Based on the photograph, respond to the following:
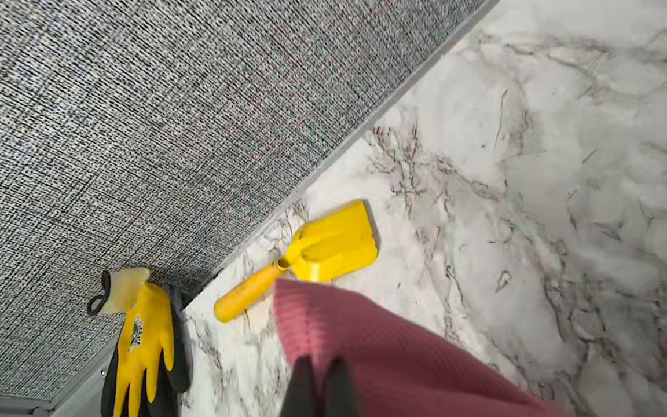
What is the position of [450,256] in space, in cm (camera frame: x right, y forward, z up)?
(9.4, 32.2, -3.4)

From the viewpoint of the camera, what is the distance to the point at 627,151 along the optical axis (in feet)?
0.88

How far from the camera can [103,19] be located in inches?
13.04

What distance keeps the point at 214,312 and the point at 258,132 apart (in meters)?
0.20

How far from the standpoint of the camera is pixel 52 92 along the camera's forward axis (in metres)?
0.36

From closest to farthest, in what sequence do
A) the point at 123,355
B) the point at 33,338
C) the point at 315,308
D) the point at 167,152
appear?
the point at 315,308
the point at 167,152
the point at 123,355
the point at 33,338

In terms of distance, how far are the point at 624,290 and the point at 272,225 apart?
1.112 feet

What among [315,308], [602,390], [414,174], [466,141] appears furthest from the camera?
[414,174]

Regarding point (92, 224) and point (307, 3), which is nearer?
point (307, 3)

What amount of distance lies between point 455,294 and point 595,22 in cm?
23.9

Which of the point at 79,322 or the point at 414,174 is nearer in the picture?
the point at 414,174

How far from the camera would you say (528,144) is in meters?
0.31

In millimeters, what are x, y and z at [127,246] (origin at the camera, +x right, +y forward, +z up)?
(-265, 504, -43)

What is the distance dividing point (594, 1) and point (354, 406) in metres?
0.38

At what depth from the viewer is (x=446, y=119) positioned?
0.37m

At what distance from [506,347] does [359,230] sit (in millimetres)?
151

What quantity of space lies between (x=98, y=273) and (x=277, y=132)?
29.2cm

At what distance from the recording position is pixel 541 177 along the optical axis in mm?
299

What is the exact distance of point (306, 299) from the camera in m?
0.10

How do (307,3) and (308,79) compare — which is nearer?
(307,3)

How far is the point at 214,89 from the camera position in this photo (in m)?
0.41

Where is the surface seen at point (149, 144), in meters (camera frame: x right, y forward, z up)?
(-0.205, 0.425, 0.068)

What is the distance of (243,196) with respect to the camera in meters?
0.52
